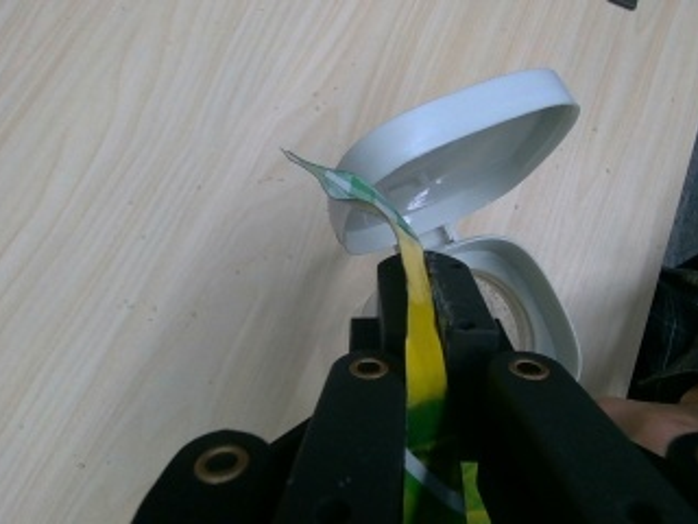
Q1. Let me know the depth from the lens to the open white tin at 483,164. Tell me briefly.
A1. Maybe 16.3 cm.

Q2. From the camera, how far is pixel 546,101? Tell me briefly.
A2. Roughly 11.1 cm from the viewpoint.

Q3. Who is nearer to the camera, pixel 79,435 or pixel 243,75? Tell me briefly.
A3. Pretty sure it's pixel 79,435.

